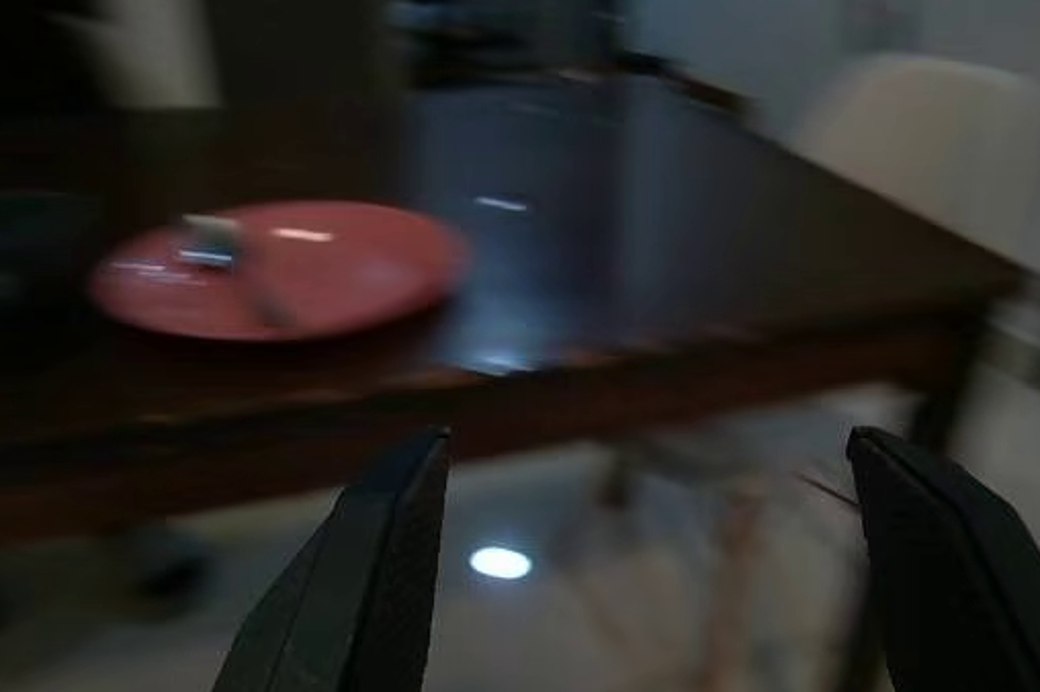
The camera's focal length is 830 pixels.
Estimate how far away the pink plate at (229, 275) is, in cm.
49.3
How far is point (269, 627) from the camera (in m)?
0.07
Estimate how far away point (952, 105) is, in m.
0.92
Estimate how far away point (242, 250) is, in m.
0.52
